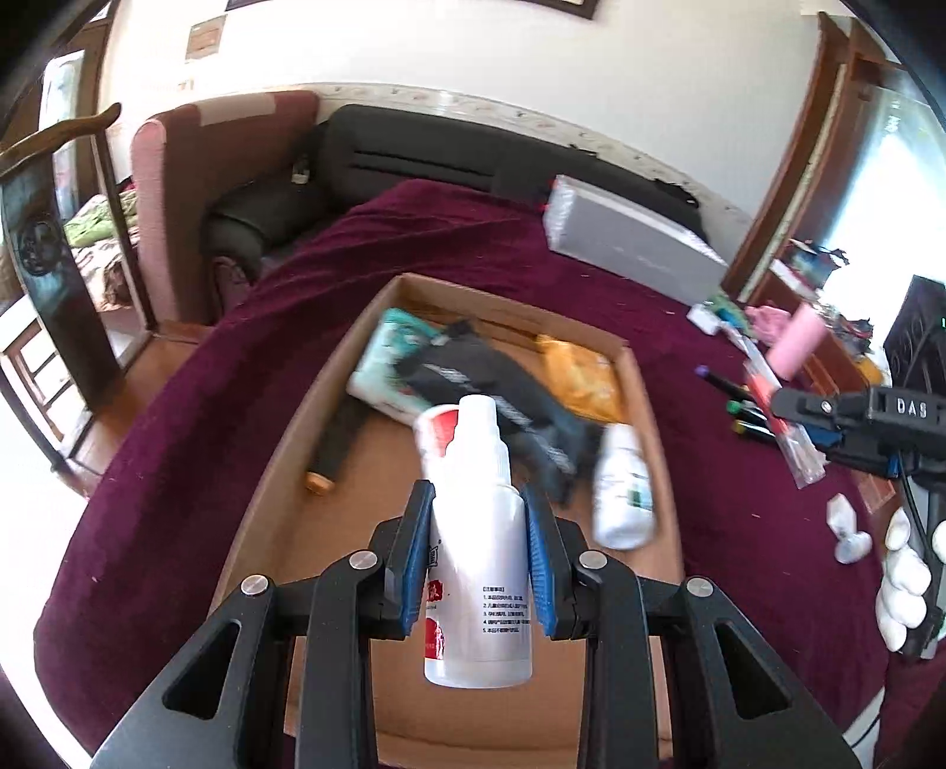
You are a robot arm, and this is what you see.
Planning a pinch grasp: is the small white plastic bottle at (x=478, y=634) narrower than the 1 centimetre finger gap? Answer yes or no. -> No
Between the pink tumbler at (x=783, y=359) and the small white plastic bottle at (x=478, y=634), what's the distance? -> 67.7 centimetres
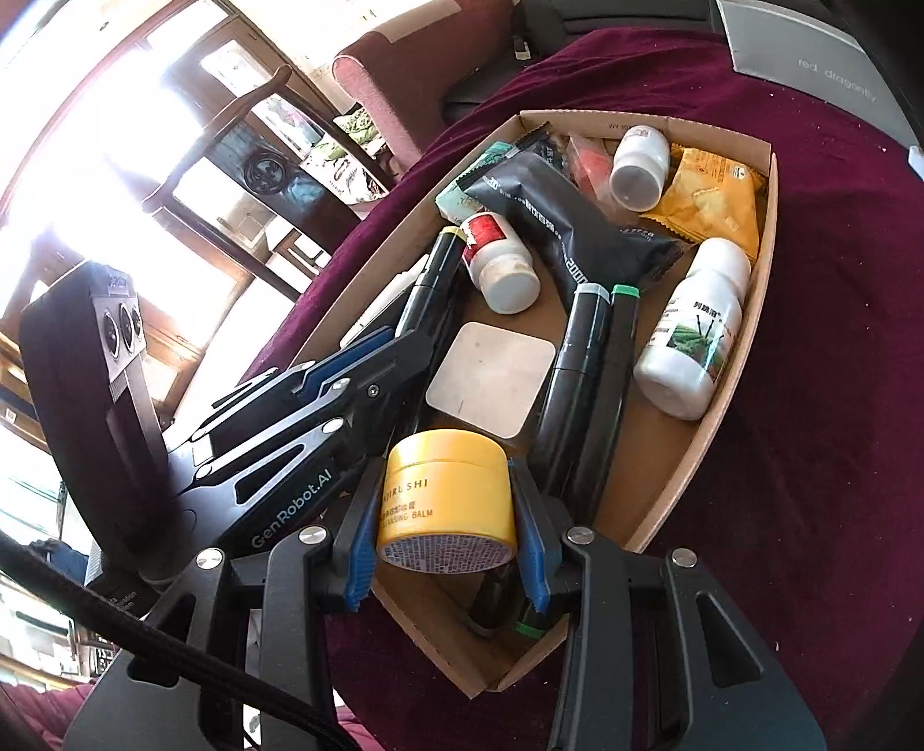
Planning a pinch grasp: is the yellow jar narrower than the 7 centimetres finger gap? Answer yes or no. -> Yes
